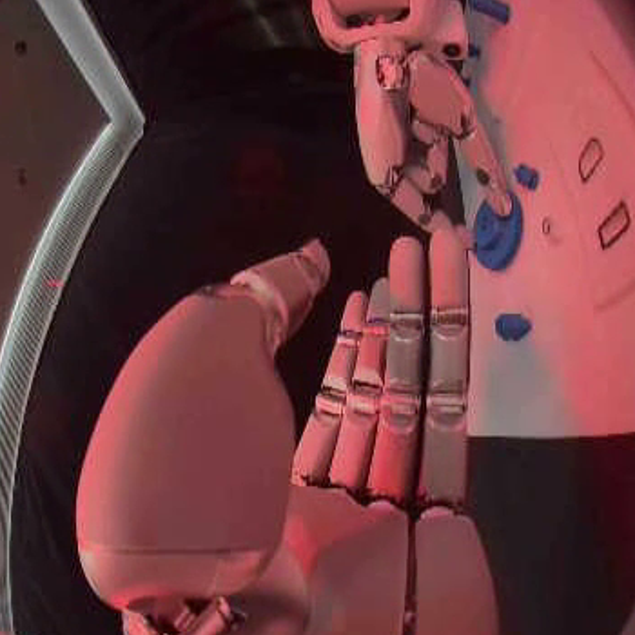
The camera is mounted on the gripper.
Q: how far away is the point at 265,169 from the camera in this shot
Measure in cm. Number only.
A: 94.4
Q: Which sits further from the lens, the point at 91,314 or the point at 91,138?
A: point at 91,138
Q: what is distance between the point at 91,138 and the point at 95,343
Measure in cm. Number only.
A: 117.4
